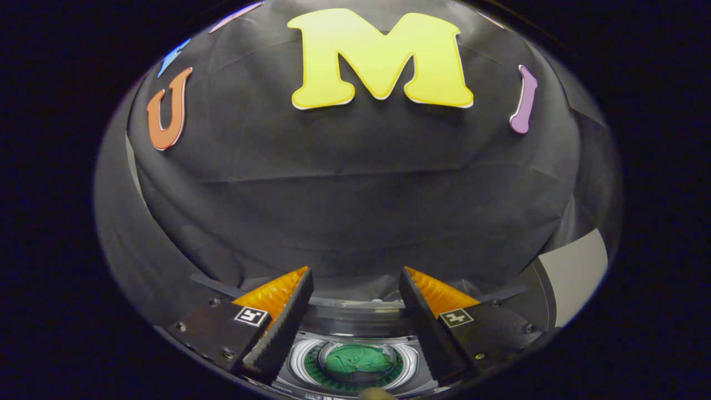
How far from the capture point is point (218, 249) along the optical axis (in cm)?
65.8

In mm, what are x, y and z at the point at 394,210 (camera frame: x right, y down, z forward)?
(95, 11, 501)

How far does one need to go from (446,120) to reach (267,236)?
66.7cm

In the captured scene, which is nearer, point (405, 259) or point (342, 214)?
point (342, 214)

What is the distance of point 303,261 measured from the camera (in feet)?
2.291

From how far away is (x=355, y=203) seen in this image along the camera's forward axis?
1.553 feet

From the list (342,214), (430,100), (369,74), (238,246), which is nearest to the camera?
(369,74)

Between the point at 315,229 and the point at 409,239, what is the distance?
1.040 feet

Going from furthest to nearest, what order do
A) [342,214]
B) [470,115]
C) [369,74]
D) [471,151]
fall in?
[342,214] → [471,151] → [470,115] → [369,74]

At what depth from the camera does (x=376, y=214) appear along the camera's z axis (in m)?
0.509

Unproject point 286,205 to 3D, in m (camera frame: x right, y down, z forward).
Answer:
(-0.203, -0.006, 0.473)

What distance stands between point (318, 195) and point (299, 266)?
466mm

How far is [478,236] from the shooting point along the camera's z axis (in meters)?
0.621

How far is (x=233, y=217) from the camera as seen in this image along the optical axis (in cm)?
50.9

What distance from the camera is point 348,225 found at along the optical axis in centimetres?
53.7

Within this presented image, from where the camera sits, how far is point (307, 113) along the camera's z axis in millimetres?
301

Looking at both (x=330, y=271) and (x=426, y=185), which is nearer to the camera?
(x=426, y=185)

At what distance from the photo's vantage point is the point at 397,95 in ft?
0.906

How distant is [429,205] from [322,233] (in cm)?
33.8

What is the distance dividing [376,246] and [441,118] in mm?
494

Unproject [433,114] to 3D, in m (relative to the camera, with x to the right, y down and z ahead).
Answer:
(0.151, -0.218, 0.307)

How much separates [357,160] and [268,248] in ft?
1.729

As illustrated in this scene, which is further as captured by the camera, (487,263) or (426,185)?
(487,263)
